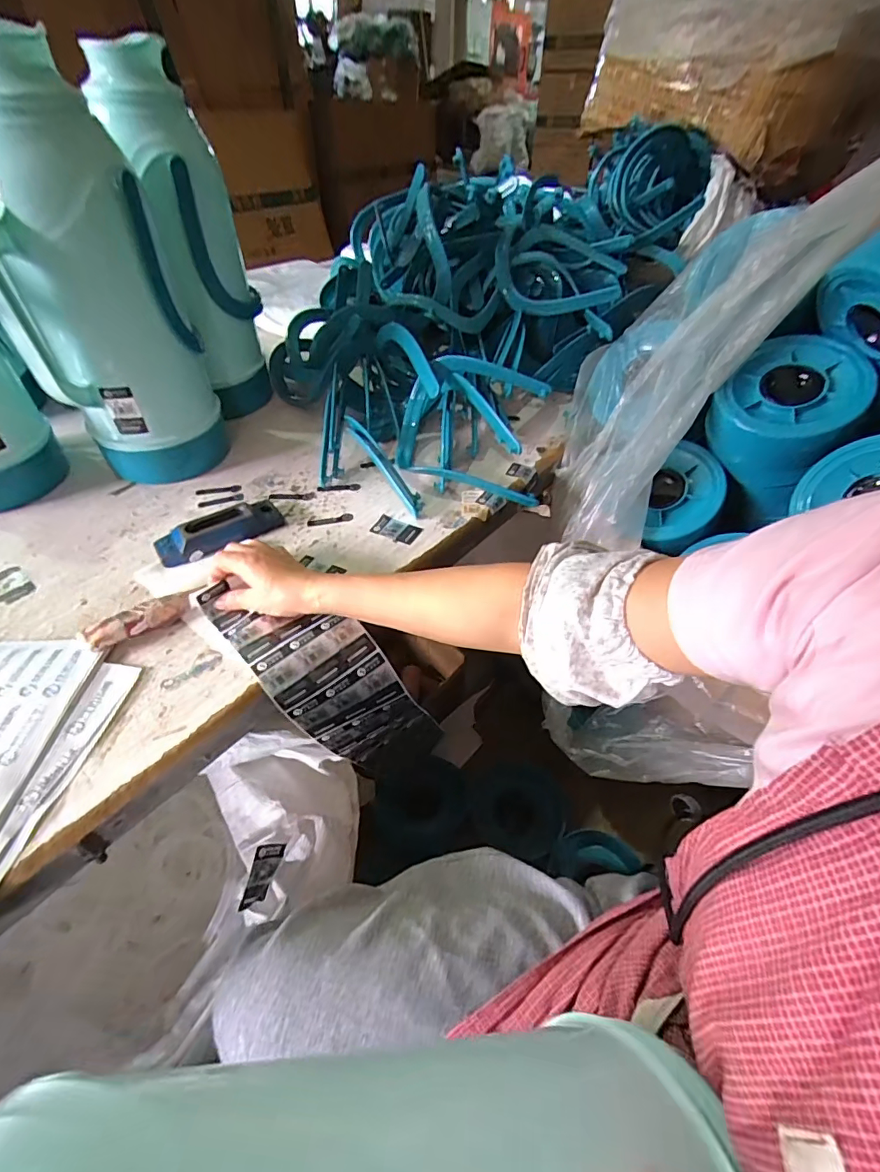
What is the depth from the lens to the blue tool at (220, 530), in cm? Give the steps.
Edges: (157, 554), (278, 508)
True size across the line of sight: about 14.4 cm
Apparent size = sqrt((278 - 157)^2 + (554 - 508)^2) = 129 px
Focal length: about 490 px
Depth = focal length * true size / apparent size = 490 * 14.4 / 129 = 54.7 cm
